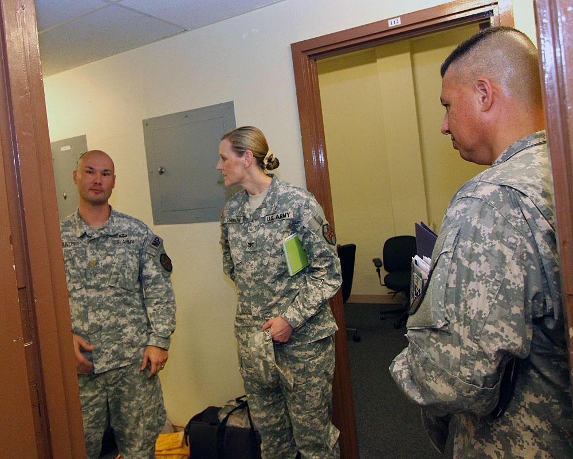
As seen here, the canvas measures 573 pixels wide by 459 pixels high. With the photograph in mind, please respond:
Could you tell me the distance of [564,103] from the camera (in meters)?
0.47

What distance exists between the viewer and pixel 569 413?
802 mm

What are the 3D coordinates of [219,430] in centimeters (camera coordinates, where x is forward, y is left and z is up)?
(218, 34, -101)

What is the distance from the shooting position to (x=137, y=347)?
1.92 meters

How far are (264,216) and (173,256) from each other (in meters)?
1.04

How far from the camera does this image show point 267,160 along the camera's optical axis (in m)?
2.02

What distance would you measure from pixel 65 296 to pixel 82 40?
2318 millimetres

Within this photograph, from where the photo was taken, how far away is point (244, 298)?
1963 mm

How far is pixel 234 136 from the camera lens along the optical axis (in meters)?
1.98

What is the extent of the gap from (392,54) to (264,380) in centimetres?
375

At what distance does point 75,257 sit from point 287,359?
40.2 inches

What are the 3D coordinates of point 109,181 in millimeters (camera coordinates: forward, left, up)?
(1982, 814, 220)

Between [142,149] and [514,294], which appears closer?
[514,294]

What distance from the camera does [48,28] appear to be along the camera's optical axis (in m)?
2.24

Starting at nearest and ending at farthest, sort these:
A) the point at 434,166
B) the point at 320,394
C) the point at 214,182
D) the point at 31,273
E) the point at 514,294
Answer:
the point at 31,273, the point at 514,294, the point at 320,394, the point at 214,182, the point at 434,166

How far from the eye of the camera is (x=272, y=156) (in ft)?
6.72

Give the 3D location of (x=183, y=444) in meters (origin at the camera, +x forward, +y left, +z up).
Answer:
(2.38, 0.57, -1.19)

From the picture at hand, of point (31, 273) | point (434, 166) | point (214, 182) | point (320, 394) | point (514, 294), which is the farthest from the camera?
point (434, 166)

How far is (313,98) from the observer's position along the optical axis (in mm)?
2176

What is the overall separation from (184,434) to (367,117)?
359cm

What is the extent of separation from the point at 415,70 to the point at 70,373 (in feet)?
14.7

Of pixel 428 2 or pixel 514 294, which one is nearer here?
pixel 514 294

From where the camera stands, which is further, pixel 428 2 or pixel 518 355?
pixel 428 2
